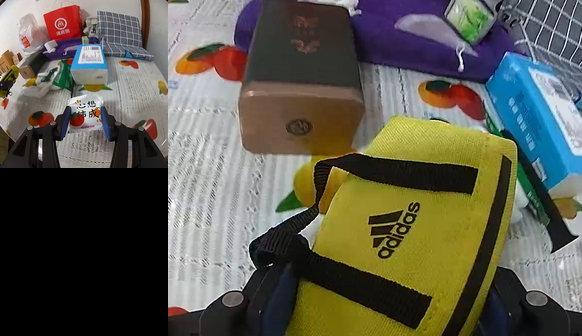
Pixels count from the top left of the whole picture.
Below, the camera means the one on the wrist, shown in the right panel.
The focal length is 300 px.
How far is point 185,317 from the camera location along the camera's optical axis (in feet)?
0.228

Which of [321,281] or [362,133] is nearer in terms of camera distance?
[321,281]

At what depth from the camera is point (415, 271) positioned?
0.086 metres

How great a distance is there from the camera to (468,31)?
1.242 feet

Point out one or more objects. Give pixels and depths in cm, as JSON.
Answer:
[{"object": "brown box", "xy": [301, 79], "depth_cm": 17.5}, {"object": "purple towel", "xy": [389, 11], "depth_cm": 36.7}]

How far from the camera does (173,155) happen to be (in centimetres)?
18.6

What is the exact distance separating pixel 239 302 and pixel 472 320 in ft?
0.225

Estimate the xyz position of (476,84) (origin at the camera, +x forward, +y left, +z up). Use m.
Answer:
(0.338, -0.123, 0.101)

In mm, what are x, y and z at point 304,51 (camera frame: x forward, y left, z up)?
(189, 48, 79)

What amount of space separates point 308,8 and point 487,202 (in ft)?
0.692

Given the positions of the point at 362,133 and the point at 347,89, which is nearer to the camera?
the point at 347,89

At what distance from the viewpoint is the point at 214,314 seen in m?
0.067

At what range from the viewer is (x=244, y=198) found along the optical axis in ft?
0.618

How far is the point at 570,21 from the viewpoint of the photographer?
428 mm

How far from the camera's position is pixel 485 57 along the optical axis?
1.026 feet

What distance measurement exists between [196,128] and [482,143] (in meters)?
0.206

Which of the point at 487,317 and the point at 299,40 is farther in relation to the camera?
the point at 299,40

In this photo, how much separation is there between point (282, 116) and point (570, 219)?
0.297 metres
